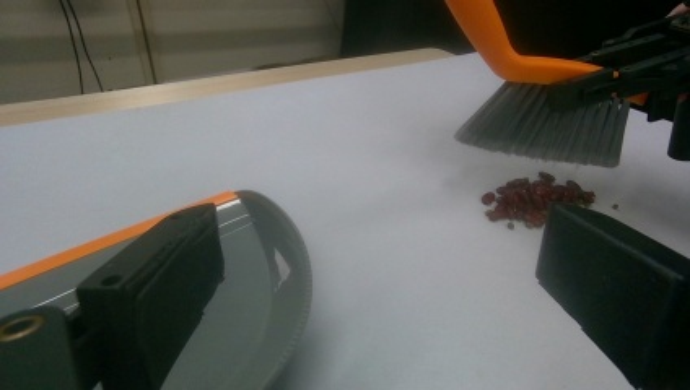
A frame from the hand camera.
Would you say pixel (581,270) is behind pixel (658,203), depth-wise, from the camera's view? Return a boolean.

false

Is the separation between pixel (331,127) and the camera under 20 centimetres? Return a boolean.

false

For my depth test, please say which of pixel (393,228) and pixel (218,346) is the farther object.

pixel (393,228)

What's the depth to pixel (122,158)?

approx. 28.3 centimetres

